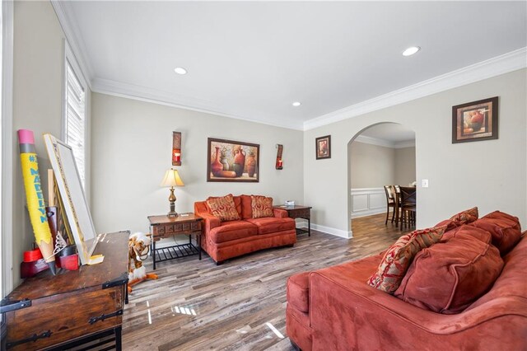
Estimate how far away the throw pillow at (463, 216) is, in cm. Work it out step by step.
Endpoints: (451, 220), (478, 210)
Actual span ≈ 22.8 cm
Apparent span = √((478 - 451)² + (220 - 210)²) = 29 px
Focal length ≈ 210 px
Distance = focal length × actual span / apparent span = 210 × 22.8 / 29 = 165.1 cm
